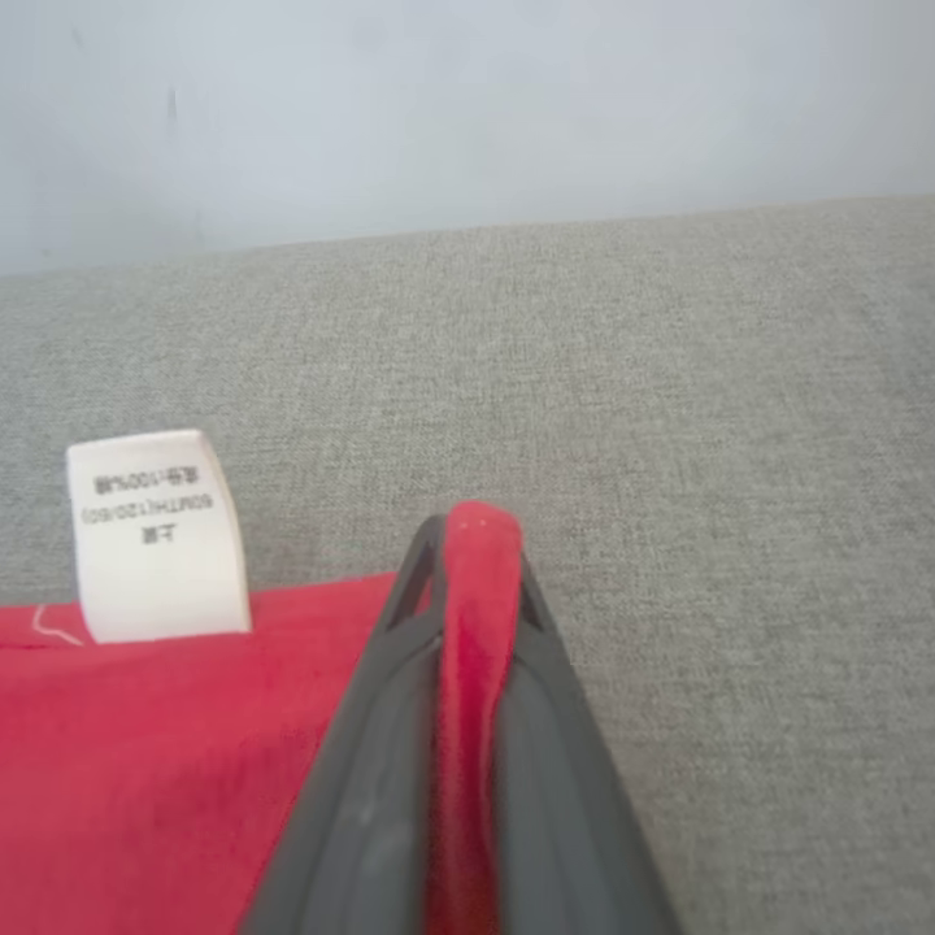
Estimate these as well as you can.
The breadth of the white care label is about 1.1 inches.
